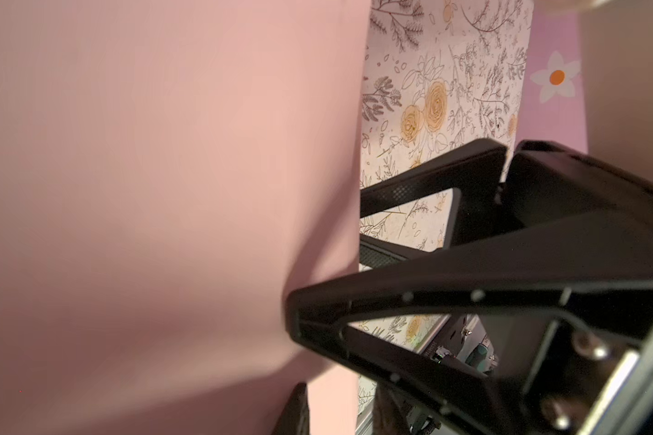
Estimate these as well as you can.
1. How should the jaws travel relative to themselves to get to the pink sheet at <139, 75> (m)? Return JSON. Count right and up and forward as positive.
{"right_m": -0.030, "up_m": 0.085, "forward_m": -0.010}
